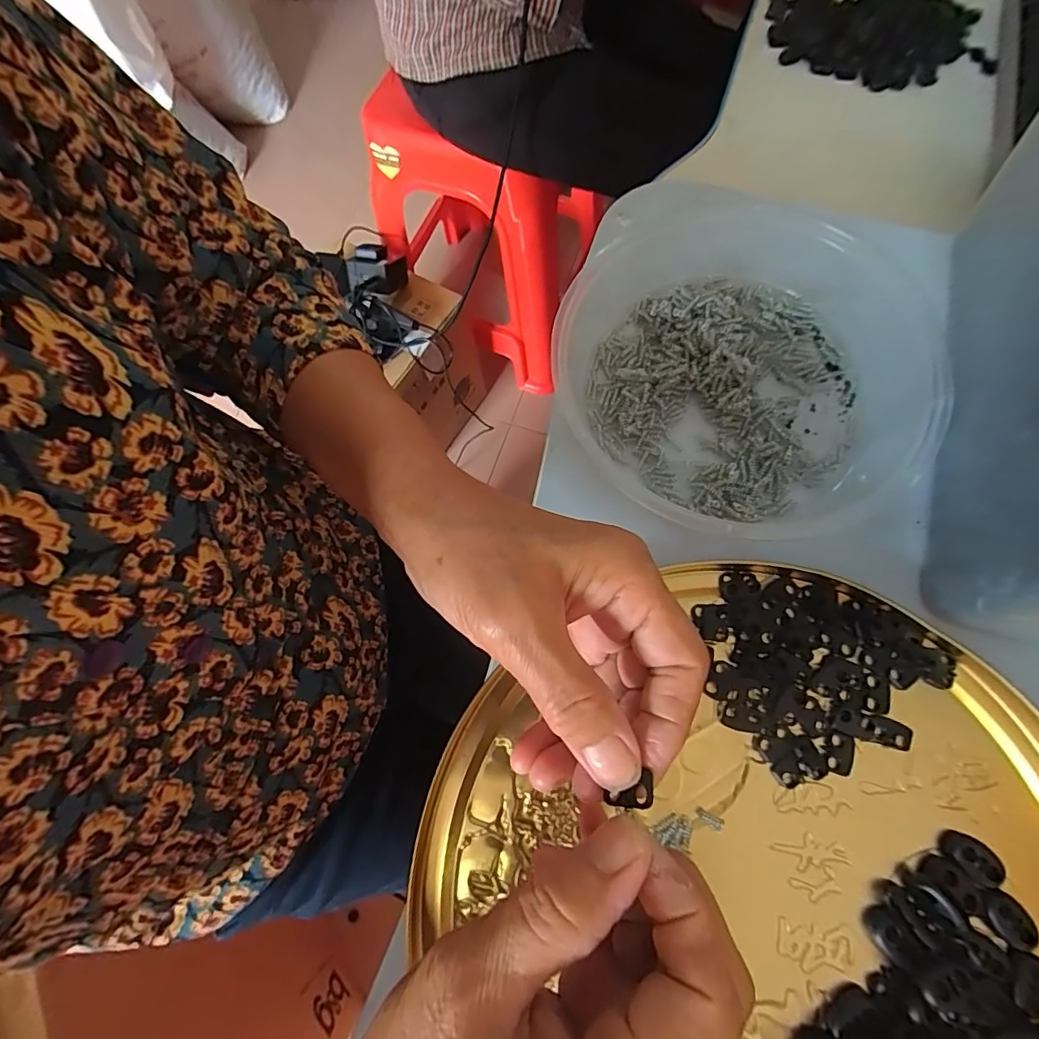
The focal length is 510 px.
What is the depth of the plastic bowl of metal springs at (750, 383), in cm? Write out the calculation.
Edge pixels: (551, 355), (946, 355)
Real span ≈ 21.3 cm
Span in pixels = 946 - 551 = 395 px
Distance = focal length * real span / span in pixels = 510 * 21.3 / 395 = 27.5 cm
